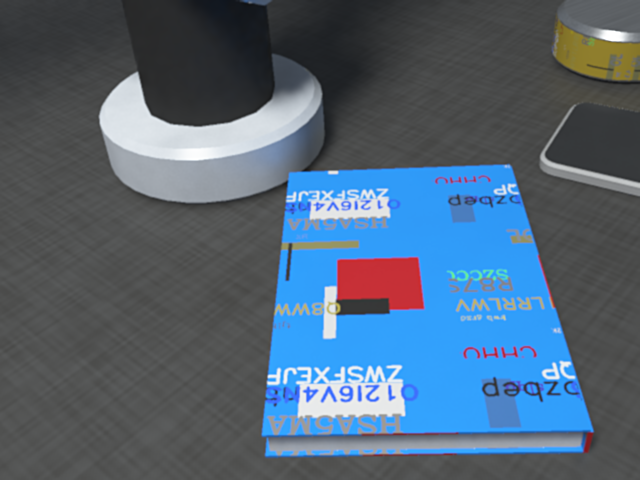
depth of pixel (302, 196)
(Unit: cm)
Answer:
Approximately 39.5 cm
What's the range from the camera to the book at (416, 321)? (Unit: cm)
Answer:
Approximately 31.9 cm
I'd like the distance from the camera to pixel (10, 238). (Unit: cm)
Answer:
Approximately 40.4 cm
how far is pixel (344, 30) from the book at (416, 321) in real life
(Unit: cm)
Answer:
Approximately 33.4 cm
Measured from the camera, is pixel (502, 21) farther than pixel (440, 397)? (yes/no)
Answer:
Yes
the depth at pixel (344, 30)? (Unit: cm)
Answer:
Approximately 58.9 cm
At what distance from the camera does pixel (523, 215) appear? (Unit: cm)
Answer:
Approximately 37.1 cm
Give me the range from the camera to pixel (595, 279). (Unit: cm)
Answer:
Approximately 35.2 cm
